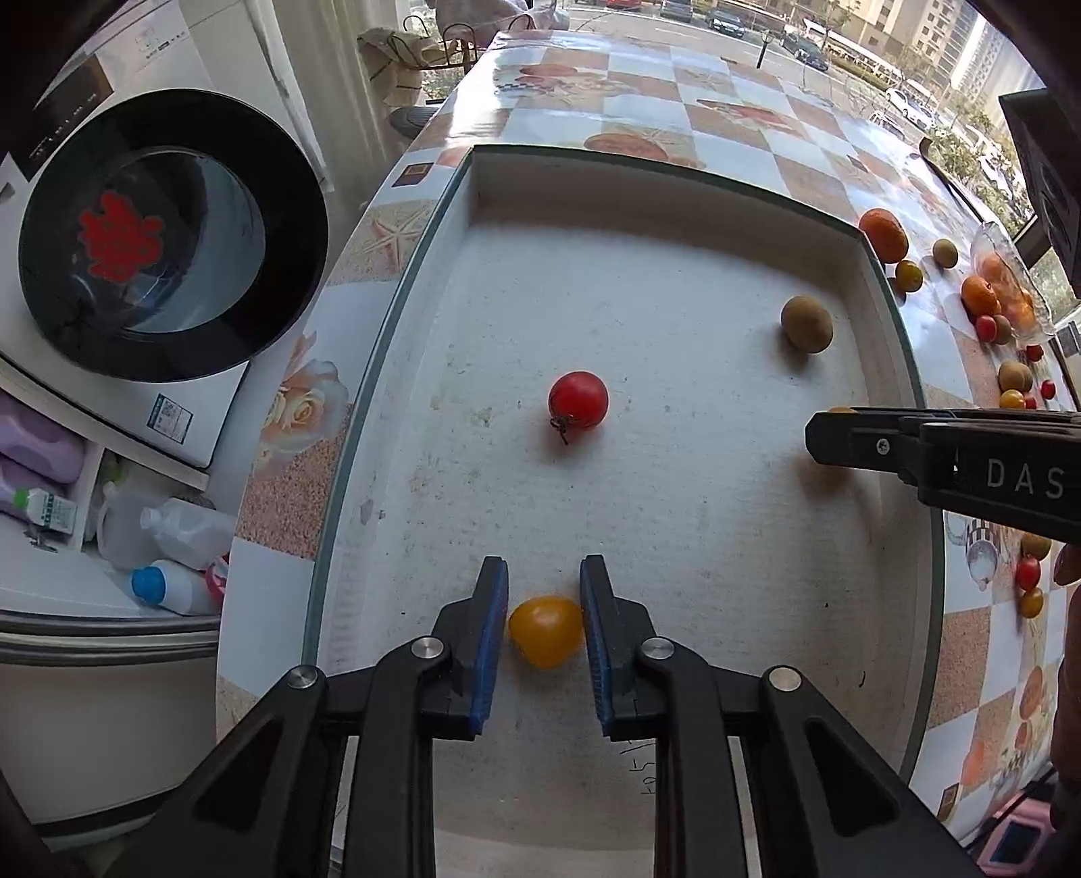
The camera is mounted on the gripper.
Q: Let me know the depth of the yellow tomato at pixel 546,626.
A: ~10.9 cm
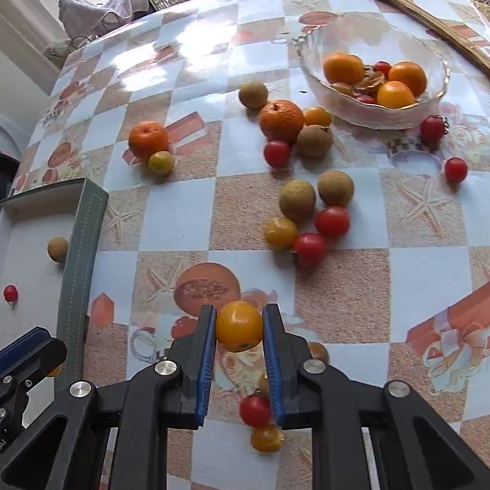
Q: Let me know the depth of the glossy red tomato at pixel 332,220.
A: ~17.3 cm
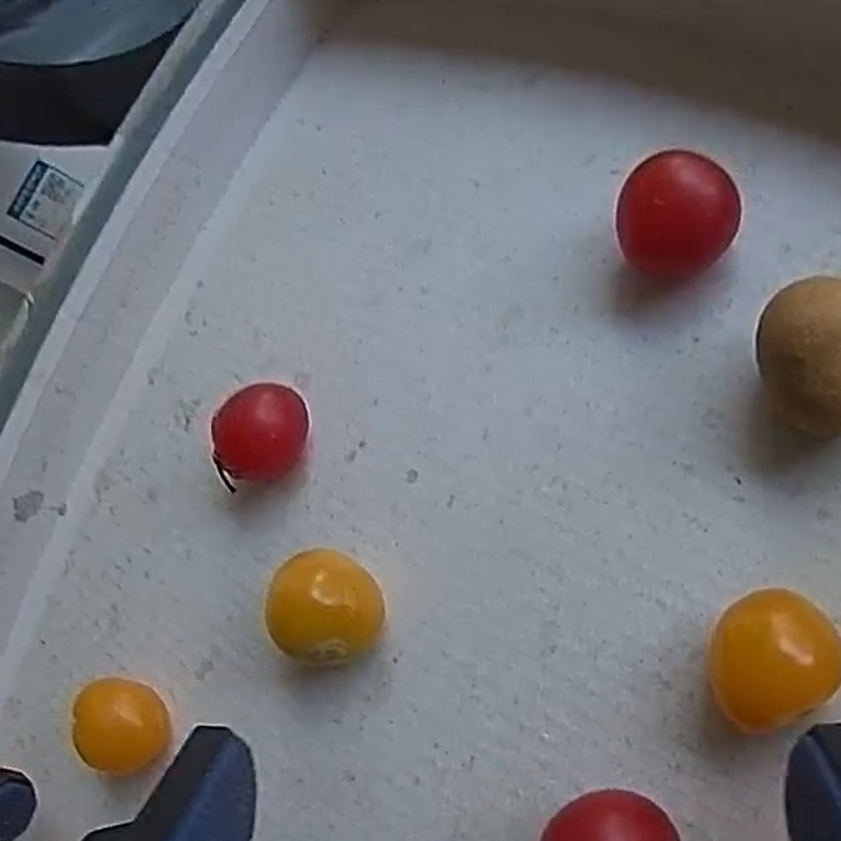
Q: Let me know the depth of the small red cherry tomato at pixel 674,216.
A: ~15.1 cm
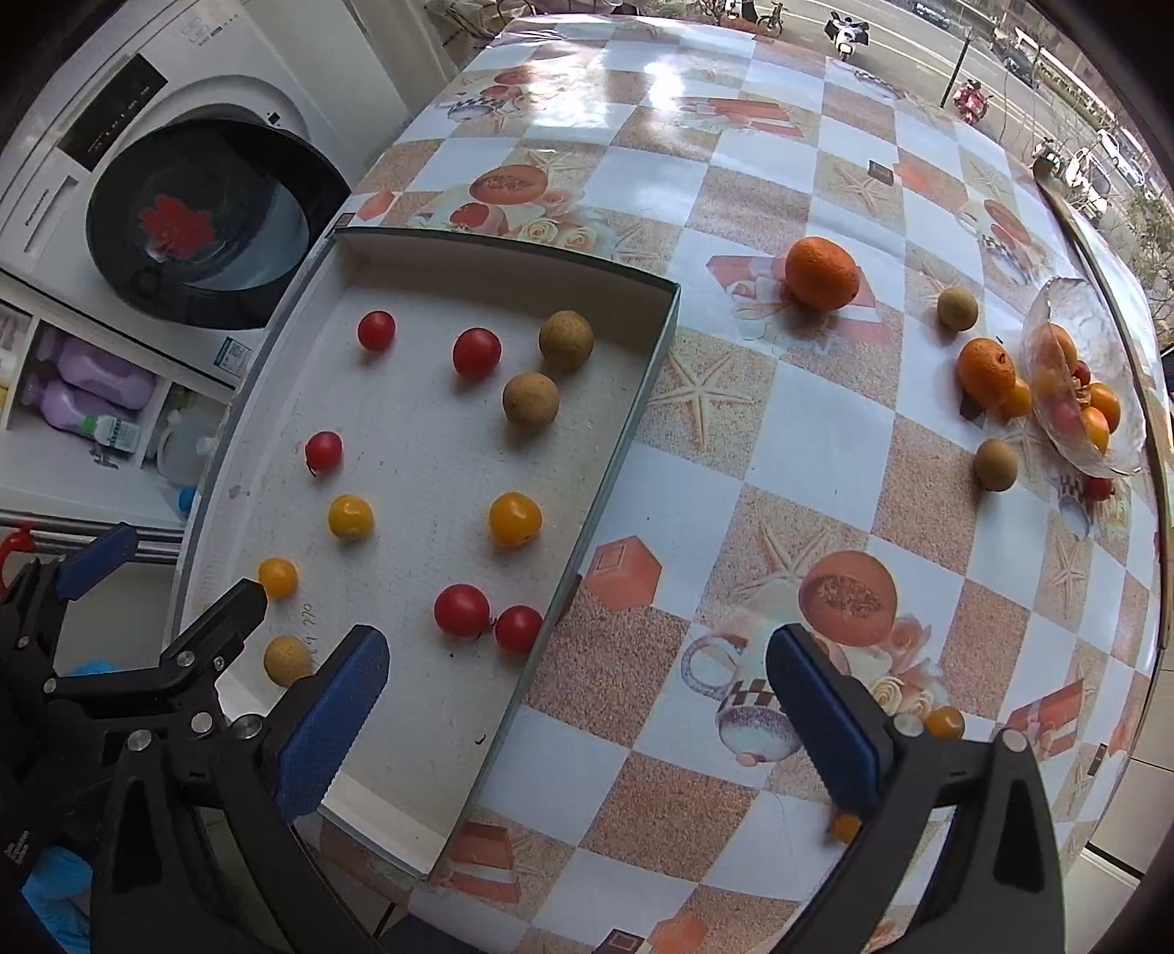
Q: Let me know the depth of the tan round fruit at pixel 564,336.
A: ~18.4 cm
